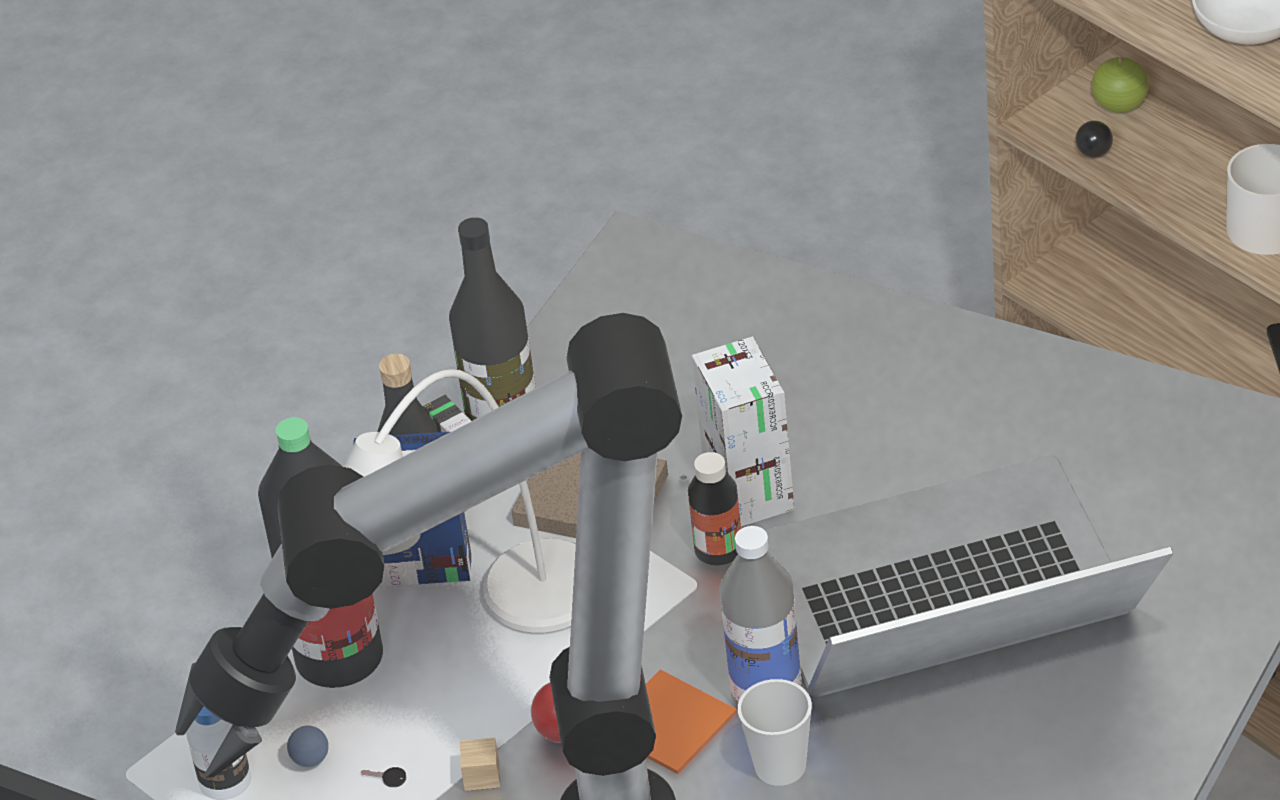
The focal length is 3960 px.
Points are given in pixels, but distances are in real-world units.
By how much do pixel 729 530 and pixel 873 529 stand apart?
147 mm

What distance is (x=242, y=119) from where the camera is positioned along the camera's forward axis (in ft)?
19.237

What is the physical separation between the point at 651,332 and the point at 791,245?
224.8 cm

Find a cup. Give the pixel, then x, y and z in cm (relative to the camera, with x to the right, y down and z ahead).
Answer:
(776, 729), at (12.9, 31.2, 374.1)

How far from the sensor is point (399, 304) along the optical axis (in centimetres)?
553.6

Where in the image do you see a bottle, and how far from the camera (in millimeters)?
(488, 327), 3928 millimeters

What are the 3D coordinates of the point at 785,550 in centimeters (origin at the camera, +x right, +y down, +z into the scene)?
(14.4, 14.9, 392.8)

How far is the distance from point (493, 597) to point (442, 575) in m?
0.067

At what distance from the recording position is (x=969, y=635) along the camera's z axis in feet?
12.246

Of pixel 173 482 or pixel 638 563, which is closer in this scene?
pixel 638 563

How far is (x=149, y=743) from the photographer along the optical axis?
196.10 inches

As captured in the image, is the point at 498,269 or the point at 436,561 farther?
the point at 498,269

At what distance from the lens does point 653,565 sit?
394.3cm

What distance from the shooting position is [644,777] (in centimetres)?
363.2

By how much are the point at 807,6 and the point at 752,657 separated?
2.370 m

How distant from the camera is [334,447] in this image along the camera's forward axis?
5.340 m

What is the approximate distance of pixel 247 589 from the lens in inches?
203.19

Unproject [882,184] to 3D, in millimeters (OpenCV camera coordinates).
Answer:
(345, -307, 5630)

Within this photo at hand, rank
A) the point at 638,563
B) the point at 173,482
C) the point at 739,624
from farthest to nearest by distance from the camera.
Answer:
1. the point at 173,482
2. the point at 739,624
3. the point at 638,563
